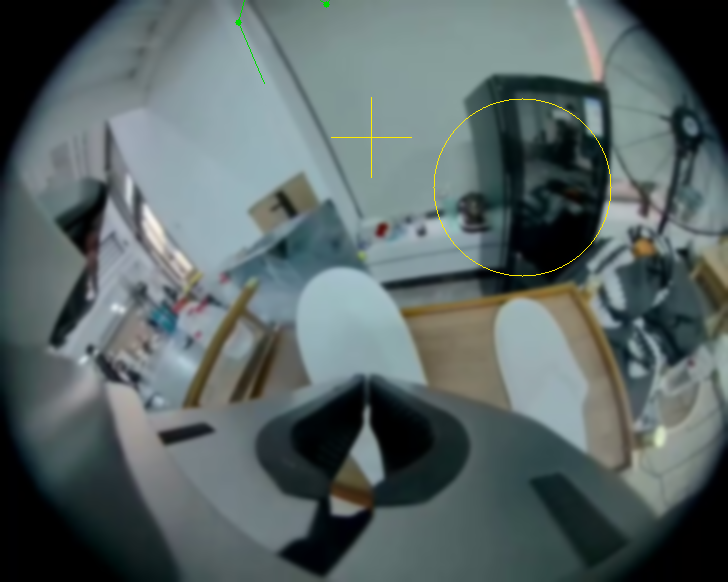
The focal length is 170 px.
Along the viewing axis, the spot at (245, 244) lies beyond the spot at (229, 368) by 0.208 m.
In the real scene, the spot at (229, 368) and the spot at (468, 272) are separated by 2.044 m, point to point.
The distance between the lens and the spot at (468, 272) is 1.081 m.
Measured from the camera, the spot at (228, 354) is 1.189 m away.
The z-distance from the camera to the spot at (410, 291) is 1.306 m.
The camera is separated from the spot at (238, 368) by 1.127 m.
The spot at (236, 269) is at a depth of 0.724 m.
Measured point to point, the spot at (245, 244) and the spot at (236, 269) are 0.869 m apart.
